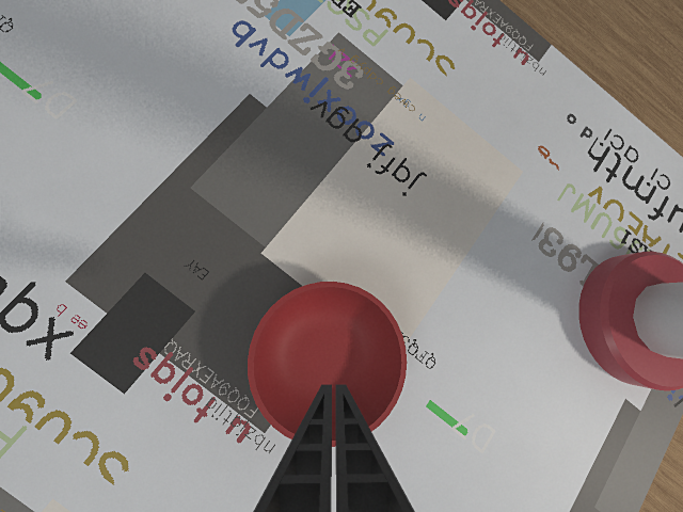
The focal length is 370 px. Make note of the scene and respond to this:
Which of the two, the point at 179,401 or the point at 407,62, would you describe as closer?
the point at 179,401

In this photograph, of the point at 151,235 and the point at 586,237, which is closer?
the point at 151,235

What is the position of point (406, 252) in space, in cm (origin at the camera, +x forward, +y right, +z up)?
(23.4, 4.1, 0.2)

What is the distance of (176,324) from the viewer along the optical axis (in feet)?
0.669

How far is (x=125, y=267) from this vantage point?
0.204 meters

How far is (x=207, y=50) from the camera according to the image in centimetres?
23.1

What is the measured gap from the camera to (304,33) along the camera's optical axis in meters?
0.245

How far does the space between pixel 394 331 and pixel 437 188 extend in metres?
0.103

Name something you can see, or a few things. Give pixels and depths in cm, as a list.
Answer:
- bowl (326,352): 21.2 cm

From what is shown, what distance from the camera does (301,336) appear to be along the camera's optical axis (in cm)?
21.1

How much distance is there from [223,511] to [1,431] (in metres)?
0.117

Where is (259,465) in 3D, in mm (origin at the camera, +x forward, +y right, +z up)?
(201, -45, -115)

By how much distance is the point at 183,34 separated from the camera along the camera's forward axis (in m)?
0.230

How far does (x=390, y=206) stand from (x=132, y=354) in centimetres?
17.2

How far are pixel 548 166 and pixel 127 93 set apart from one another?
11.04 inches

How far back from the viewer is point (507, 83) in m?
0.268

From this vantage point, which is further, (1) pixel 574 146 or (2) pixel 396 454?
(1) pixel 574 146

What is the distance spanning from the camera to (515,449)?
8.95 inches
